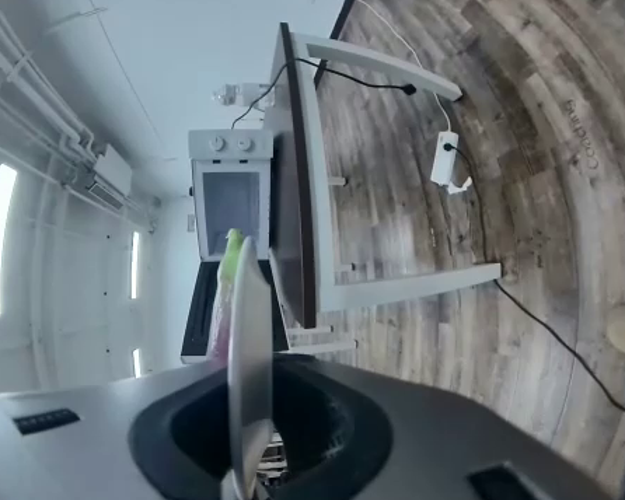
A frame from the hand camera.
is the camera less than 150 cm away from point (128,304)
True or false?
false

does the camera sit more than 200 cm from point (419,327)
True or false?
false

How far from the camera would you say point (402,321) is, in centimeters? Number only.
119.7

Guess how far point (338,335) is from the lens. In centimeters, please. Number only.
198.3

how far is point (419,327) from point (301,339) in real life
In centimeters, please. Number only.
142.2

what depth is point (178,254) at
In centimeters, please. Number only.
392.3

